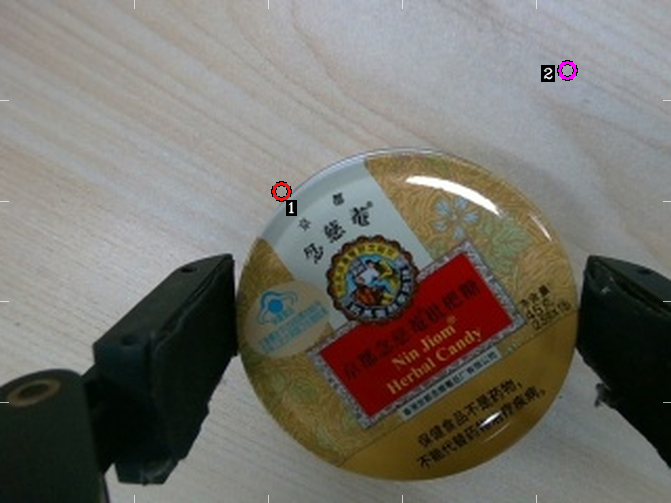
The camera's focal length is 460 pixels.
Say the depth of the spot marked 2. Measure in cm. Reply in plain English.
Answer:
Its depth is about 10.2 cm.
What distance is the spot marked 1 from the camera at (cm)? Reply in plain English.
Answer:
It's about 11.4 cm away.
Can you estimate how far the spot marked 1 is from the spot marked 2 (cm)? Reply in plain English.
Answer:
It's about 7.4 cm.
